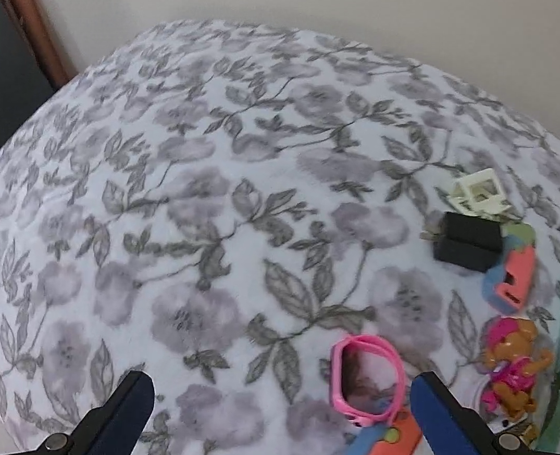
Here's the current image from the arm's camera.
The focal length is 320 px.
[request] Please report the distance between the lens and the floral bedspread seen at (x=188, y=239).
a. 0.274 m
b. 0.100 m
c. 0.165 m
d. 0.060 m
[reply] a
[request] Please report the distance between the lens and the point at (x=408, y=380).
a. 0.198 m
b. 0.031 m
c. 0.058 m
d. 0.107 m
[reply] a
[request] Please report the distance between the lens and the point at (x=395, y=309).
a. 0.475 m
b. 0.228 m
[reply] b
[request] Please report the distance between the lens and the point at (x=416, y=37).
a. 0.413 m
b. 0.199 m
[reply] a
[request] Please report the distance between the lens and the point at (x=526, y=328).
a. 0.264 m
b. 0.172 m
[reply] b
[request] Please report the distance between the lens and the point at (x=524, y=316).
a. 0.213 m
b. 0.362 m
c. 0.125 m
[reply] a
